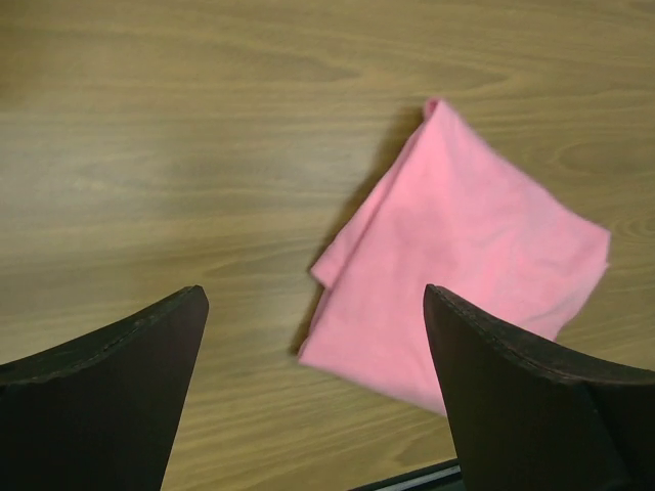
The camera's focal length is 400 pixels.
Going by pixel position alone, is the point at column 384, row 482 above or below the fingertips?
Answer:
The point at column 384, row 482 appears below the fingertips in the photo.
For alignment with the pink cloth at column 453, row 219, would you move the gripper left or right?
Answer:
Looks like right.
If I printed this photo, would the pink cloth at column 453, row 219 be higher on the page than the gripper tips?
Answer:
Yes.
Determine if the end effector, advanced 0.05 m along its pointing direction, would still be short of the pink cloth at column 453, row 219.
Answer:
yes
